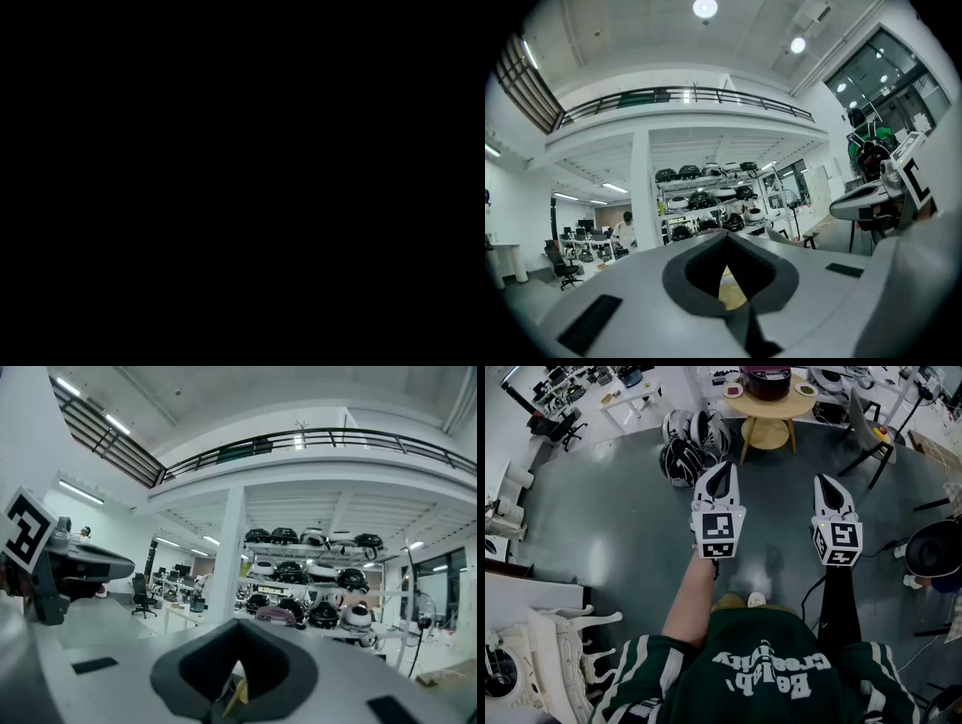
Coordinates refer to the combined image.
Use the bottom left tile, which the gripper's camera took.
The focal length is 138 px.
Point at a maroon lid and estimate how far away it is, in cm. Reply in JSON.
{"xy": [269, 614], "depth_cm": 83.0}
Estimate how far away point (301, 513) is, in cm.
260.6
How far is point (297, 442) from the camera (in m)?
1.885
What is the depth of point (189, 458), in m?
2.786
